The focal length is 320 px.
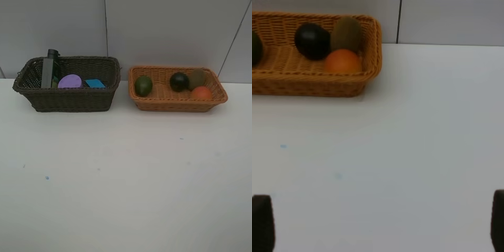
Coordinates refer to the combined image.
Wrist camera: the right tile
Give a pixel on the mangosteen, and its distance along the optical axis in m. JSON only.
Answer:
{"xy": [312, 40], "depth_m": 0.598}

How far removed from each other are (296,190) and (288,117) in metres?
0.143

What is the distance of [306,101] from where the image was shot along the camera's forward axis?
1.825ft

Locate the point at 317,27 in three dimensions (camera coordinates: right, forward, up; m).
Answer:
(-0.115, 0.608, 0.186)

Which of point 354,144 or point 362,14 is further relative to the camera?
point 362,14

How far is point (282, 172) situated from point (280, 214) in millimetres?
65

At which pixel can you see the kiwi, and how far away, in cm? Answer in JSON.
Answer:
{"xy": [345, 33], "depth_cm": 60.1}

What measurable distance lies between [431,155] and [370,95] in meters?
0.165

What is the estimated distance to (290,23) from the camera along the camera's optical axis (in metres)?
0.638

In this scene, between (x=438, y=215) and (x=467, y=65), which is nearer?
(x=438, y=215)

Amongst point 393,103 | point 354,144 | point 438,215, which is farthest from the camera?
point 393,103

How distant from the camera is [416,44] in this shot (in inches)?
27.66

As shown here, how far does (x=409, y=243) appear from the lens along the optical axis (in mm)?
388

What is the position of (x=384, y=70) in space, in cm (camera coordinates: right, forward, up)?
(1.3, 63.2, 11.0)

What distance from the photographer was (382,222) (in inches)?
15.94

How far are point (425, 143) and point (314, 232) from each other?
21.6cm

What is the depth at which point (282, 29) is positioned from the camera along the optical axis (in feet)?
2.116

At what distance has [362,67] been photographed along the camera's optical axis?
615 mm

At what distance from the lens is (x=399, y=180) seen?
451 millimetres
